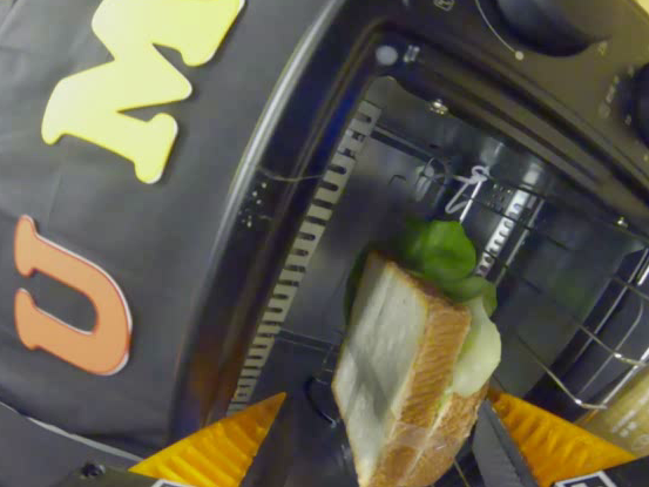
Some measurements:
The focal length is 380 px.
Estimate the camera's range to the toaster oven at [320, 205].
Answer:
9.9 centimetres
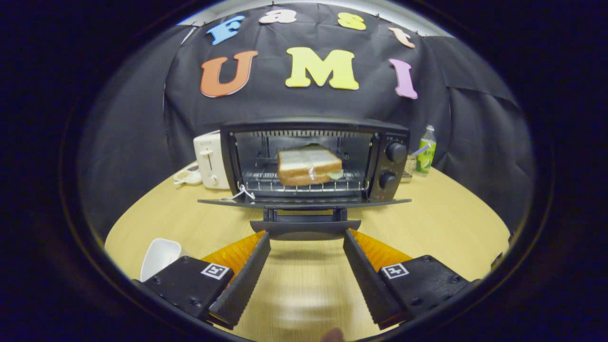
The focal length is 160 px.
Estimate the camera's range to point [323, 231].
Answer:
14.7 centimetres
